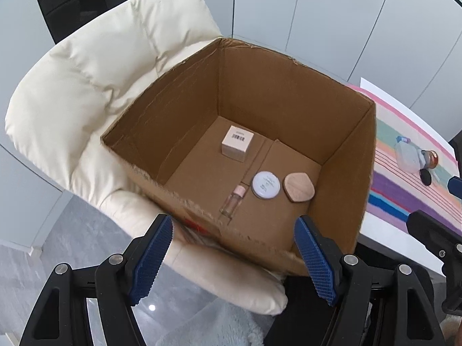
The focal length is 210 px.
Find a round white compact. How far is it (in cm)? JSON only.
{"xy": [266, 185], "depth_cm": 39.6}
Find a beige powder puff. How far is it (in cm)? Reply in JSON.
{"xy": [298, 186], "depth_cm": 40.2}
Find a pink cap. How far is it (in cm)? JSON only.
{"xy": [239, 191], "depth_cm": 39.0}
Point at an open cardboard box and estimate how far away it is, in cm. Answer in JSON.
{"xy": [288, 99], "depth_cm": 36.0}
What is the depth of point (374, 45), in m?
0.815
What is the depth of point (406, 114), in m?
0.516
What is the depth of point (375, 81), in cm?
98.5
